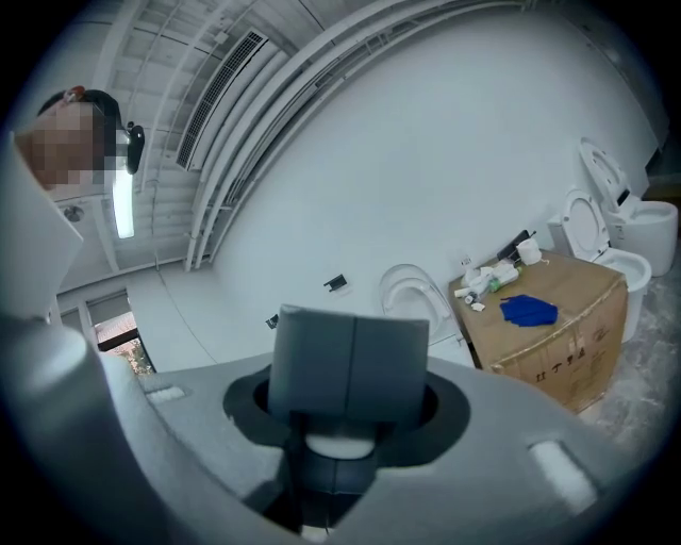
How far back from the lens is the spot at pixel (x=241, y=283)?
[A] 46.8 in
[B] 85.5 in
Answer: B
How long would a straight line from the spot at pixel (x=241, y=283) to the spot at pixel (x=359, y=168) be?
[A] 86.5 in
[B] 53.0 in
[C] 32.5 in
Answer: A
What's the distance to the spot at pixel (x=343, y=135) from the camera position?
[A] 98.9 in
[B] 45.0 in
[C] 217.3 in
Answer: B
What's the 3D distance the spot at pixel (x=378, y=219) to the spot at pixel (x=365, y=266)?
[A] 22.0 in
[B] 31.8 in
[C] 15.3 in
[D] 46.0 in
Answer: C
